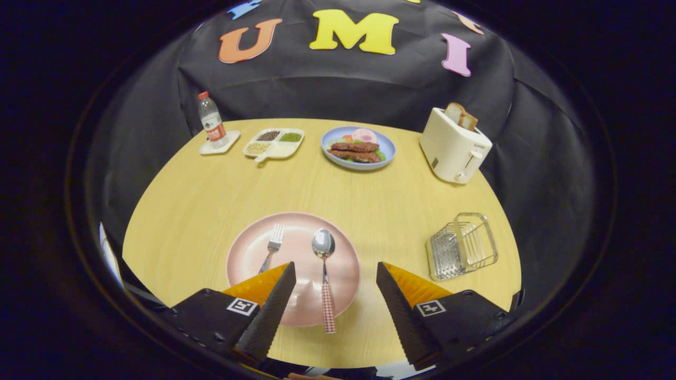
Ranking the pink plate at pixel (248, 259) and the round wooden desk at pixel (211, 195) by depth, the farther comes out as the round wooden desk.
The estimated depth of the divided snack tray at pixel (273, 142) from the camera is 16.9 in.
Measured from the camera, the spot at (400, 83) sits behind the white toaster at pixel (454, 150) by 7.6 in.
Judging by eye, the spot at (427, 180) is 15.9 in from the camera.
Seen from the camera, the spot at (364, 306) lies at a depth of 7.7 in.
Looking through the camera, the spot at (352, 108) is about 25.1 in away.
